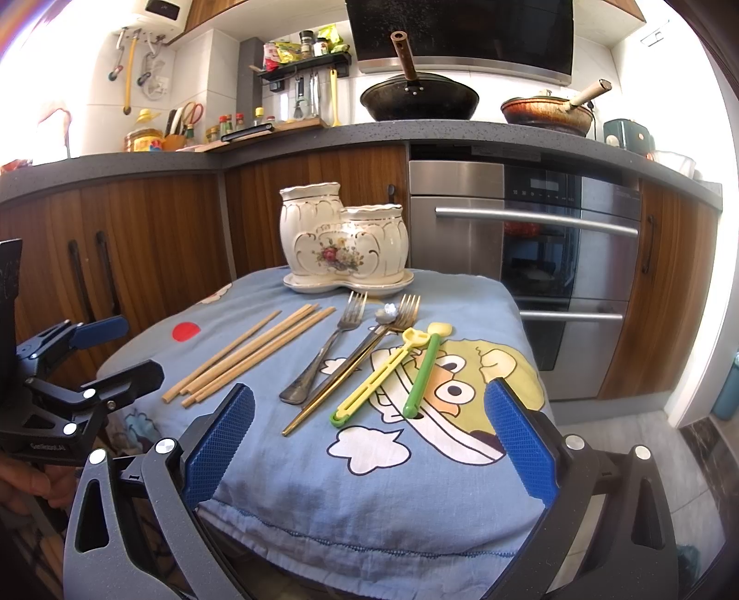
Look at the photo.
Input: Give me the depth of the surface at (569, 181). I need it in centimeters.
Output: Around 45.9 cm
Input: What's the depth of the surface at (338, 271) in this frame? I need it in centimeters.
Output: Around 37.3 cm
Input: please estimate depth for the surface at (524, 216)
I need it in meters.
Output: Around 0.477 m
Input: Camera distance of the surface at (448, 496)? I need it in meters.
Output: Around 0.113 m
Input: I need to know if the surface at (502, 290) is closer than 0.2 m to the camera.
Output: No
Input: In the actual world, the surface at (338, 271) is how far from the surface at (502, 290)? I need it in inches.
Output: Around 9.2 in
